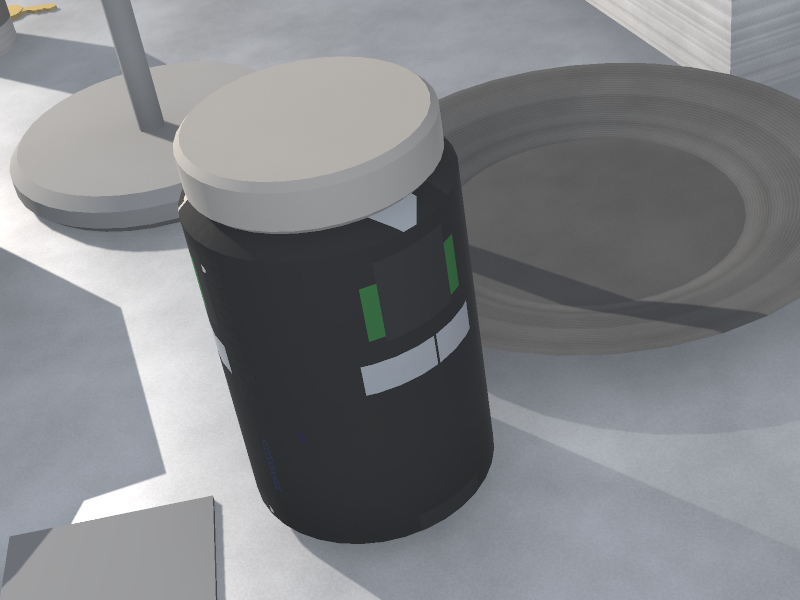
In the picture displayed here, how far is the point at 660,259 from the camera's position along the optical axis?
18.06 inches

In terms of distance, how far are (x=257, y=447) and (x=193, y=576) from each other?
4.5 cm

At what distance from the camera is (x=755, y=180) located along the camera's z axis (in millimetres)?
487

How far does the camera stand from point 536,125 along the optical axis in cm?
54.2

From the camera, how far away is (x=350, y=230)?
30.5cm

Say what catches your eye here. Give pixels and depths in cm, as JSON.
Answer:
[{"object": "jar", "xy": [340, 293], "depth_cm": 31.0}]

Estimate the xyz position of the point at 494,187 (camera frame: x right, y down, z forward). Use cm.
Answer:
(3.9, -4.6, 51.5)

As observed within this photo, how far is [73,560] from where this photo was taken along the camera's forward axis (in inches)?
14.96

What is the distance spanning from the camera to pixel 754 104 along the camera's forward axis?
0.518 metres

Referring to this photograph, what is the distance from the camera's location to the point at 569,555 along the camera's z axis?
1.173 ft

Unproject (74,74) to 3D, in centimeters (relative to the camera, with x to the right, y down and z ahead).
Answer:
(-17.6, -12.2, 67.4)

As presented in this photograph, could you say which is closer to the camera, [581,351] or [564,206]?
[581,351]

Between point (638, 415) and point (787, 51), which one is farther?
point (787, 51)

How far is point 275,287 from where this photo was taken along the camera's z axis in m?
0.310

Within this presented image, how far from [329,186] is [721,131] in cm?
26.8

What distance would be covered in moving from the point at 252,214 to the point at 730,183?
10.01 inches

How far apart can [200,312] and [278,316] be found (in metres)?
0.169

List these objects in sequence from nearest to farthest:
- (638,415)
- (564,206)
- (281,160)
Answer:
1. (281,160)
2. (638,415)
3. (564,206)
